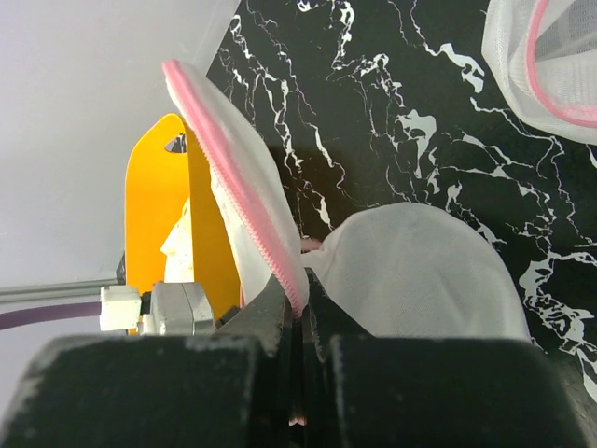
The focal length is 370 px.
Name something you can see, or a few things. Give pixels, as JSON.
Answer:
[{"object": "laundry bag", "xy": [410, 271]}]

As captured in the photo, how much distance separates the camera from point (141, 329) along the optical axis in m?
0.19

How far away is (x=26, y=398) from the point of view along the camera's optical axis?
0.102 feet

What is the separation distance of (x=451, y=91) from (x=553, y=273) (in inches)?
5.76

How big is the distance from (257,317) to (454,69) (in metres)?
0.26

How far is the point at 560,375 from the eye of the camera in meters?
0.22

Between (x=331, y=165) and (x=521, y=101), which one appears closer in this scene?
(x=521, y=101)

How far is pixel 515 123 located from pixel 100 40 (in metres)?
0.52

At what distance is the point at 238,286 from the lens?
0.36 meters

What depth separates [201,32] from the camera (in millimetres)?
528

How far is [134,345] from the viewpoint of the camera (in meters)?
0.03

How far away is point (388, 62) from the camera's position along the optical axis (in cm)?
31.7

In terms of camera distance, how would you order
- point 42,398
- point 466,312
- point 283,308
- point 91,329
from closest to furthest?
1. point 42,398
2. point 283,308
3. point 466,312
4. point 91,329

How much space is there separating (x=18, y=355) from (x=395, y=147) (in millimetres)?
915

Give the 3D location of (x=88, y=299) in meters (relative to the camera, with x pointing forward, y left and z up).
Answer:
(0.931, 0.550, -0.183)

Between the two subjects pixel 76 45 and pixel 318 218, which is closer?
pixel 318 218

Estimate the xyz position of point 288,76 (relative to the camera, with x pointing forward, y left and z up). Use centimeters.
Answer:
(42.3, 1.6, 17.6)

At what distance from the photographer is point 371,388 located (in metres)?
0.03
